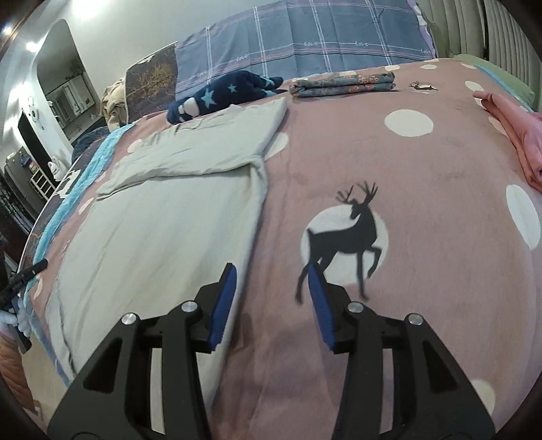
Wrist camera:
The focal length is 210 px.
the spot at <290, 252> distance to camera:
0.160m.
farther from lens, the spot at <276, 284> or the spot at <152, 151>:
The spot at <152, 151>.
nearer of the spot at <427, 132> and the spot at <213, 127>:
The spot at <427, 132>.
the spot at <213, 127> → the spot at <152, 151> length:
0.170m.
